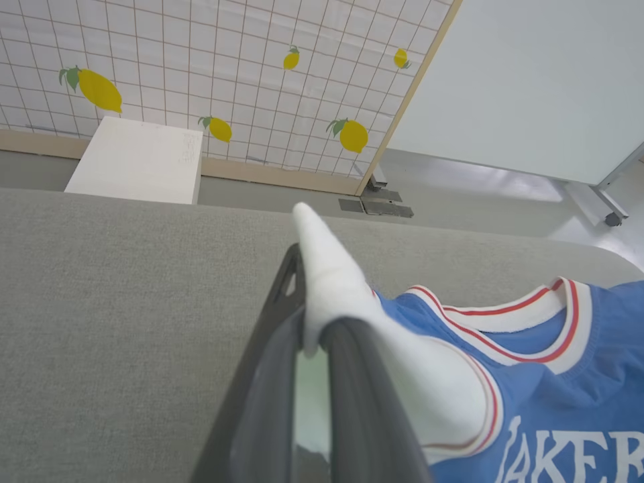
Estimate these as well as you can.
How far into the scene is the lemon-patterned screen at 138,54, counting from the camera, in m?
0.601 m
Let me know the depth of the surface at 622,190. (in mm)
1722 mm
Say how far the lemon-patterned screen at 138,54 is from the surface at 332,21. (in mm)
392 mm
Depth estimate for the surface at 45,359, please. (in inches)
8.0 in
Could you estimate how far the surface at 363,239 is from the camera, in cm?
38.6 cm
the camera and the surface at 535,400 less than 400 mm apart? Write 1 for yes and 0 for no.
1
